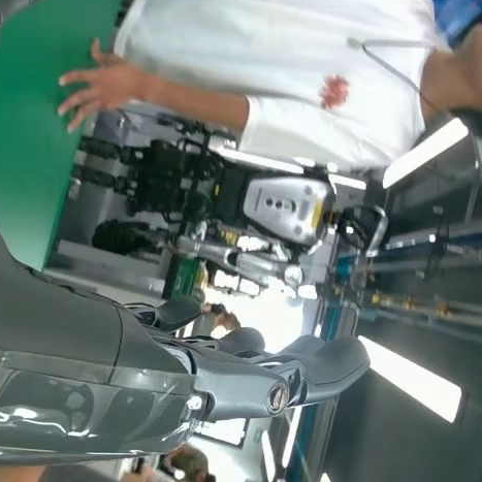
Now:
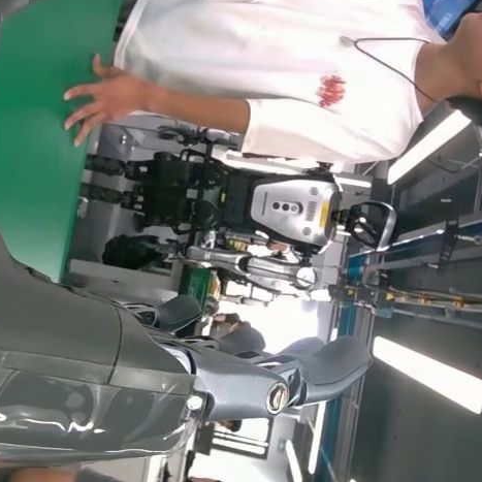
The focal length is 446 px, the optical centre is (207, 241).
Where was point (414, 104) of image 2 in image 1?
[418, 112]
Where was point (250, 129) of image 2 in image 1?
[248, 126]
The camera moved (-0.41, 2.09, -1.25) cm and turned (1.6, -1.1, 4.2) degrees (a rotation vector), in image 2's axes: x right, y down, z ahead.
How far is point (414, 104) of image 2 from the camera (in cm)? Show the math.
Same point in image 1: (418, 112)
Lens distortion: small
Without the rotation = (418, 112) rotated by (-1.6, 1.1, -4.2) degrees = (417, 109)
Shift in y = 109 - 104 = 5 px, too small to triangulate
Depth by eye ≈ 103.1 cm
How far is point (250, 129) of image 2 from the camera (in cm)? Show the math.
Same point in image 1: (248, 126)
Lens distortion: small
Without the rotation = (248, 126) rotated by (-1.6, 1.1, -4.2) degrees = (248, 136)
Shift in y = 136 - 129 = 7 px, too small to triangulate
Depth by eye ≈ 97.0 cm
